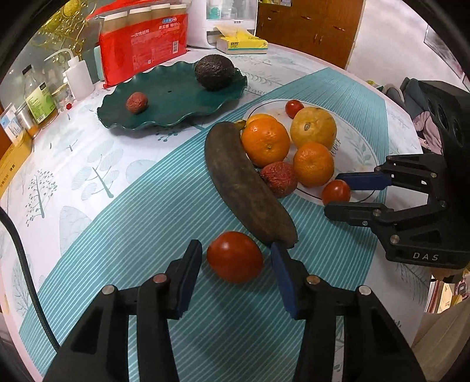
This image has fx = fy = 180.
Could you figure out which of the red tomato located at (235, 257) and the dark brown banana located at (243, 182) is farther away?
dark brown banana

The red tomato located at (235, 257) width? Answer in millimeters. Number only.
32

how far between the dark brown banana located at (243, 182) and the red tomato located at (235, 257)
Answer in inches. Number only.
2.1

